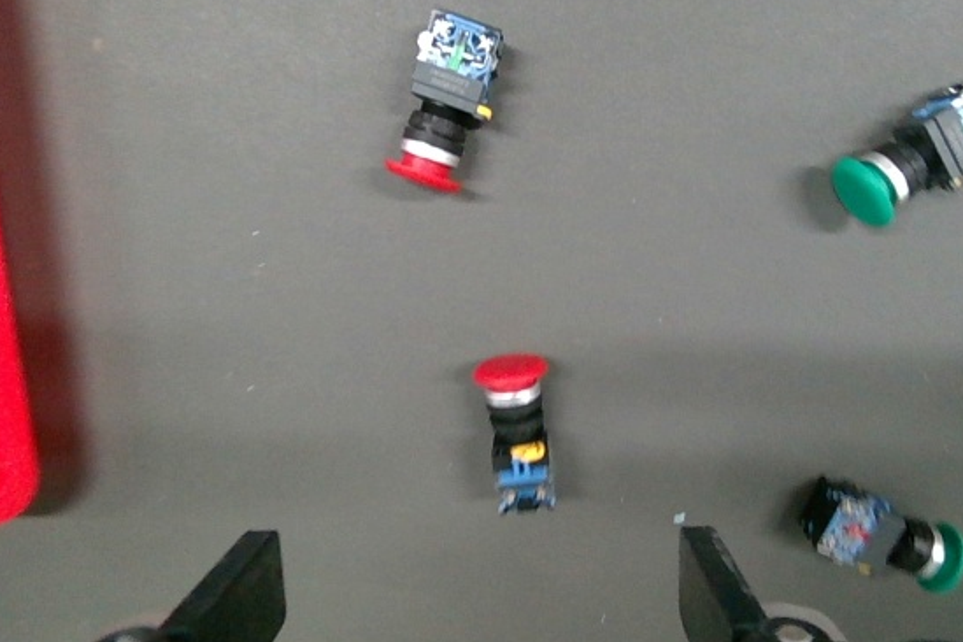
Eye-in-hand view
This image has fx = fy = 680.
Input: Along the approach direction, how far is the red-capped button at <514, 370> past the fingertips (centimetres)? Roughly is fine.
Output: 19
